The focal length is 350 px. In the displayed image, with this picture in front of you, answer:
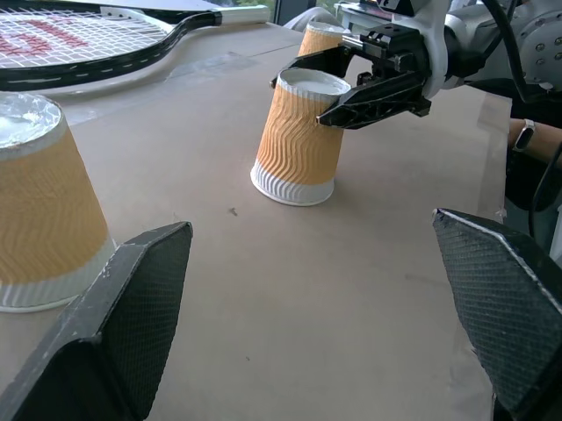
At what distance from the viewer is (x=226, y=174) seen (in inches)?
11.31

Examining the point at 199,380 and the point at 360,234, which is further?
the point at 360,234

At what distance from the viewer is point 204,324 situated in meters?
0.174

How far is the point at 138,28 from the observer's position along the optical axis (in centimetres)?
51.2

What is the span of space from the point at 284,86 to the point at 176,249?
181 millimetres

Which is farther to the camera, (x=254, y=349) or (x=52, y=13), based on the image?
(x=52, y=13)

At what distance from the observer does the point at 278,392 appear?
15.4 cm

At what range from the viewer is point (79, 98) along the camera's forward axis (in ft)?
1.132

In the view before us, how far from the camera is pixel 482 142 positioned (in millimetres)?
442

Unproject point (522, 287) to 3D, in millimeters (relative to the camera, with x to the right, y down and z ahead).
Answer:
(46, 14, 65)

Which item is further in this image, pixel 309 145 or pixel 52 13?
pixel 52 13

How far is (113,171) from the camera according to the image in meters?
0.263

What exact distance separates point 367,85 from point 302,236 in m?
0.113

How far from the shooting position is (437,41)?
248 mm

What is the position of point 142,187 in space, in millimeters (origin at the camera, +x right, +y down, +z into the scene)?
(-102, -18, 254)

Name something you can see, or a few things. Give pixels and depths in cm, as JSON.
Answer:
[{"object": "watch", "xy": [526, 135], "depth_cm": 57.9}]

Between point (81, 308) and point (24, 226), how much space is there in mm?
113

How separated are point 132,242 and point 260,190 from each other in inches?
7.89
